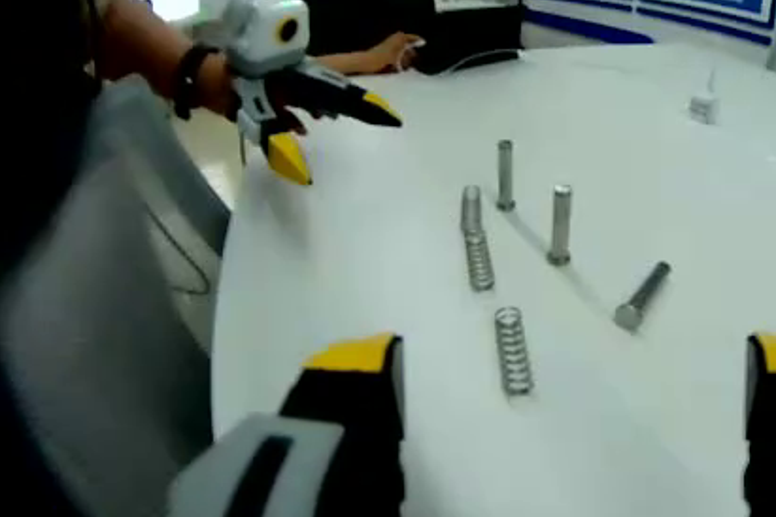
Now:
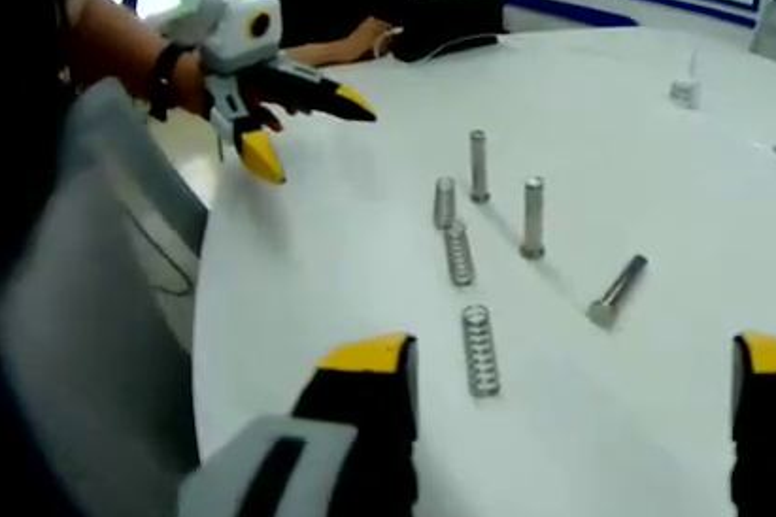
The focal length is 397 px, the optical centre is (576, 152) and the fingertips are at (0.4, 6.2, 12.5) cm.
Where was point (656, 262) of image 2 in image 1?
[678, 270]
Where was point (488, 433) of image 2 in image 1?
[514, 431]
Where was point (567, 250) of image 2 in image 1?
[592, 256]
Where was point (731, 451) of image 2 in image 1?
[744, 450]
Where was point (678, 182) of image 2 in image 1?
[698, 193]
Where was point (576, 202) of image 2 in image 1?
[601, 211]
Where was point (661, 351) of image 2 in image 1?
[683, 354]
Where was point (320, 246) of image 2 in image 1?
[344, 248]
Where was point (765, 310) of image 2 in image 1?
out of view
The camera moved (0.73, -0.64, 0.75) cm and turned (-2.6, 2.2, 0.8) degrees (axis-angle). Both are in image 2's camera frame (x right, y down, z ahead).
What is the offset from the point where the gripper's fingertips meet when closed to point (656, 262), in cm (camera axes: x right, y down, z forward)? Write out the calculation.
In image 1: (678, 270)
Lens distortion: too large to triangulate
Depth by eye ≈ 26.5 cm
Right of the camera ≈ 5.5 cm
Down from the camera ≈ 7.7 cm
Offset = (right, down, depth) - fingertips = (5.5, 7.7, 26.5) - (0.4, 6.2, 12.5) = (5.1, 1.5, 14.0) cm
Between the fingers? no
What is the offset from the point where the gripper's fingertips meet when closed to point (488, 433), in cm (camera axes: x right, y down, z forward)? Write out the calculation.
In image 1: (514, 431)
Lens distortion: too large to triangulate
Depth by eye ≈ 14.6 cm
Right of the camera ≈ -4.1 cm
Down from the camera ≈ 12.9 cm
Offset = (right, down, depth) - fingertips = (-4.1, 12.9, 14.6) - (0.4, 6.2, 12.5) = (-4.5, 6.7, 2.1) cm
Between the fingers? no
